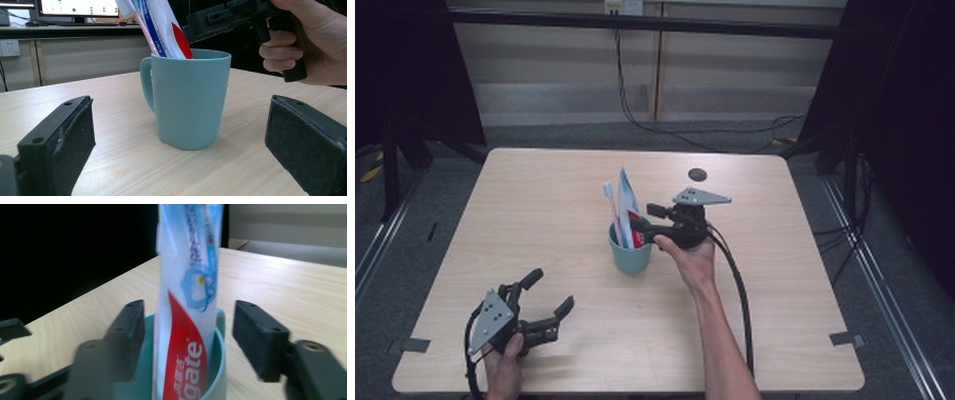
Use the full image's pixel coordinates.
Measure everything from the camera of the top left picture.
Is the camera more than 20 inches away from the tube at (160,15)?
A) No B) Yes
A)
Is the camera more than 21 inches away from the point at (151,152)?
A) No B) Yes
A)
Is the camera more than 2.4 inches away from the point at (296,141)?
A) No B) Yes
B)
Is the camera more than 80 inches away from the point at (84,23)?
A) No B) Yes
A)
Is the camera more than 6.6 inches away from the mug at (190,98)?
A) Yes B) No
A)
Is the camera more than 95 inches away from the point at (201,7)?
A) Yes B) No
B)
